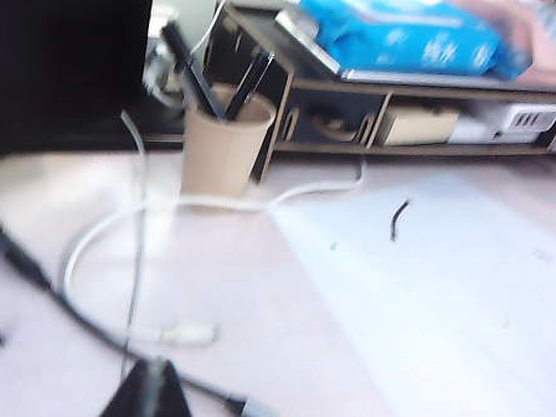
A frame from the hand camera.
Q: How far does the hand have to reach forward to get level with the cup near (224,154) in cm?
A: Still 32.6 centimeters.
Q: Looking at the gripper, is the cup near (224,154) off to its left or its right?
A: Right!
